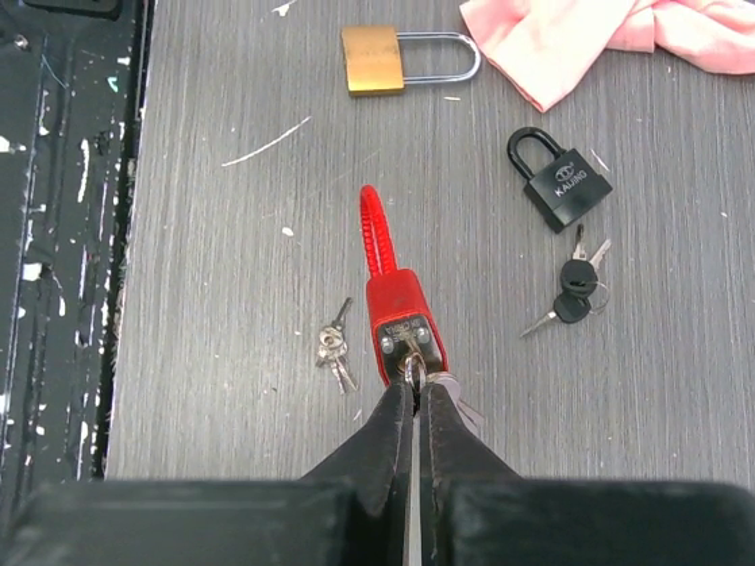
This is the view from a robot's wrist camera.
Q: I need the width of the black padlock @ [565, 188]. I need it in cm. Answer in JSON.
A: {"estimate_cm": 5.2}
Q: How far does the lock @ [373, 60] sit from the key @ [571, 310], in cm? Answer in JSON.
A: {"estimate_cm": 25.7}
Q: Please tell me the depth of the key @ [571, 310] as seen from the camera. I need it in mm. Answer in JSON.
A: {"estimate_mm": 429}
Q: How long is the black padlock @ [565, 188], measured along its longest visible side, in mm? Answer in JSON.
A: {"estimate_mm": 89}
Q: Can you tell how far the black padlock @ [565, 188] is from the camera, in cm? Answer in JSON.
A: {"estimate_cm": 42.1}
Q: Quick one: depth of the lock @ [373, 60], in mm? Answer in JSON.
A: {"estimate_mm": 423}
